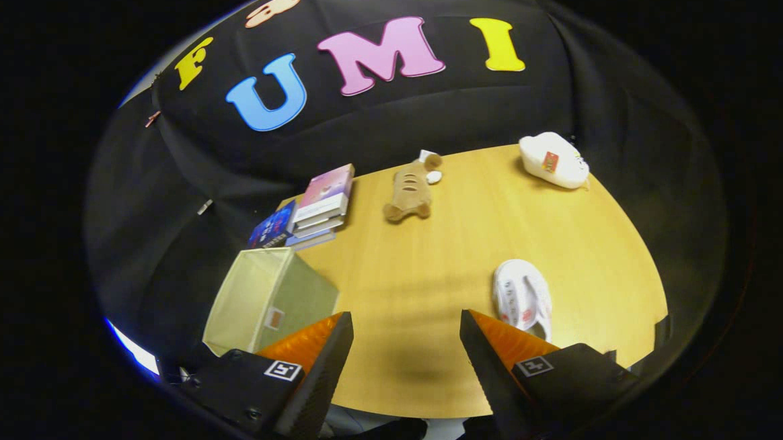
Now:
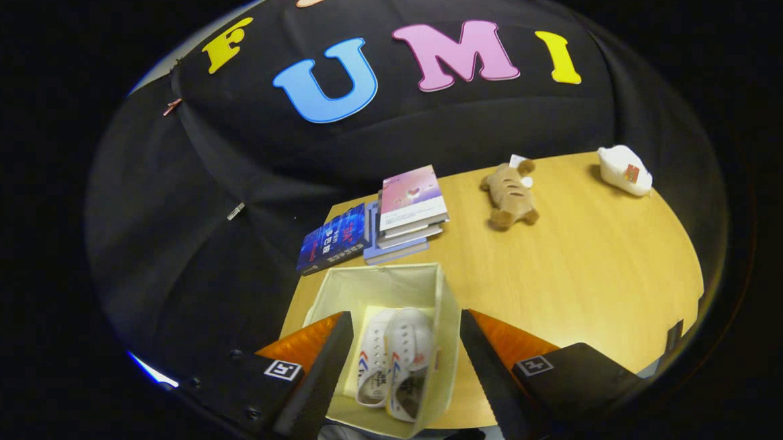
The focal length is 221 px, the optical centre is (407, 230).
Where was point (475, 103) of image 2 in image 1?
[397, 101]
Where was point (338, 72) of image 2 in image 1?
[274, 87]
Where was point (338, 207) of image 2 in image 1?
[284, 202]
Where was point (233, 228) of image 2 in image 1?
[203, 221]
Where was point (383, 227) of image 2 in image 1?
[295, 220]
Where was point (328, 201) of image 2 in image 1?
[279, 197]
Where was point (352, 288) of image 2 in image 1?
[253, 269]
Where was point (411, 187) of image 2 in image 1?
[327, 184]
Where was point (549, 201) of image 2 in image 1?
[454, 195]
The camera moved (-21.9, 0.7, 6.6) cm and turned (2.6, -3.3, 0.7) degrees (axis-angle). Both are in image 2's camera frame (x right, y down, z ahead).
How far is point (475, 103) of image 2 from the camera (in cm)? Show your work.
In image 1: (397, 101)
Lens distortion: too large to triangulate
Depth by eye ≈ 55.6 cm
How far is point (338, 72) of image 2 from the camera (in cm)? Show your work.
In image 1: (274, 87)
Lens distortion: too large to triangulate
Depth by eye ≈ 46.5 cm
